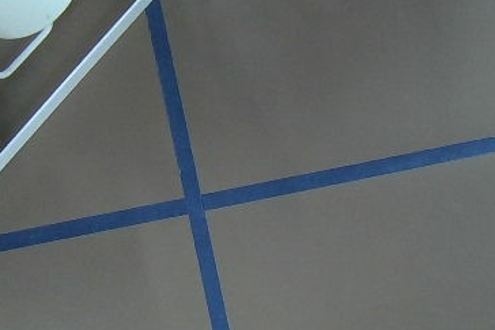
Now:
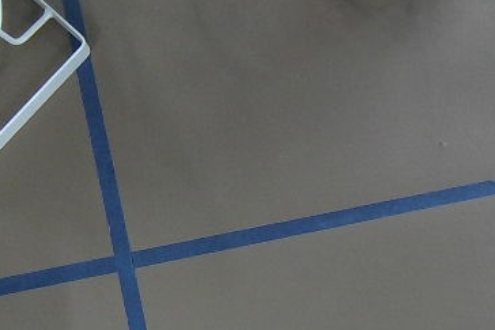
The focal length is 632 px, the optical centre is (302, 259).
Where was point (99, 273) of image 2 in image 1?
[171, 215]
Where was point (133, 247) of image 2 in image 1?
[203, 190]
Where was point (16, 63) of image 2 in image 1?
[86, 2]
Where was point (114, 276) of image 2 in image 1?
[185, 218]
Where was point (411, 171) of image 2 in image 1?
[480, 114]
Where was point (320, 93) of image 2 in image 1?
[389, 33]
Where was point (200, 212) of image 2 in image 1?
[269, 155]
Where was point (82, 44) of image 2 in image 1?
out of view
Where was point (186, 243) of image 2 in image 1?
[256, 186]
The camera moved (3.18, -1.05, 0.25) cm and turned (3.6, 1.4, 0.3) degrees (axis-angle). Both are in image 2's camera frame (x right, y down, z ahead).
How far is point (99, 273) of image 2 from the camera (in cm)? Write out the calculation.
Same point in image 1: (171, 215)
Lens distortion: small
Without the rotation = (171, 215) rotated by (-3.6, -1.4, -0.3) degrees = (155, 255)
Shift in x = 155 − 99 = 56 px
Pixels from centre = 155 − 302 = -147 px
Depth = (focal length × move right − pixels from centre × move ahead) ÷ shift = (632 × 3.18 − (-147) × 0.25) ÷ 56 = (2009.76 − (-36.75)) ÷ 56 = 2046.51 ÷ 56 = 36.5 cm
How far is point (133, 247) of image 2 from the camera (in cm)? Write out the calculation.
Same point in image 1: (203, 190)
Lens distortion: small
Without the rotation = (203, 190) rotated by (-3.6, -1.4, -0.3) degrees = (187, 230)
Shift in x = 187 − 133 = 54 px
Pixels from centre = 187 − 302 = -115 px
Depth = (focal length × move right − pixels from centre × move ahead) ÷ shift = (632 × 3.18 − (-115) × 0.25) ÷ 54 = (2009.76 − (-28.75)) ÷ 54 = 2038.51 ÷ 54 = 37.8 cm
